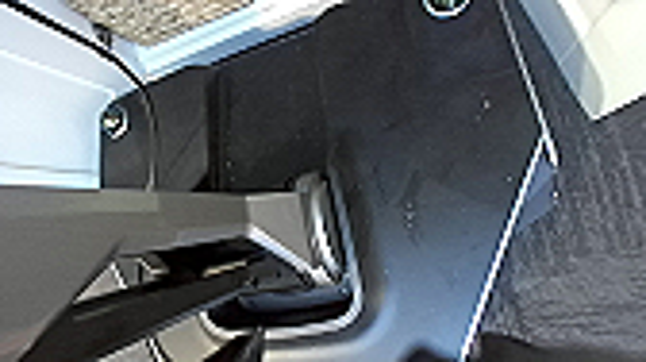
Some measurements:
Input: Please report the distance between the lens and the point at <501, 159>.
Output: 370 mm
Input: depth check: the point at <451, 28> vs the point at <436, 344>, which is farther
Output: The point at <451, 28>
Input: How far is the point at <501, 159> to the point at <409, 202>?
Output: 110 mm
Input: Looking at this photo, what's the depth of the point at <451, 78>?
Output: 404 mm
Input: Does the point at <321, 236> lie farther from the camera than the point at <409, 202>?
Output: No
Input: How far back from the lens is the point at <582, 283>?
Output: 585 mm
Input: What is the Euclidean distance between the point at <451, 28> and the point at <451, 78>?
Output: 66 mm
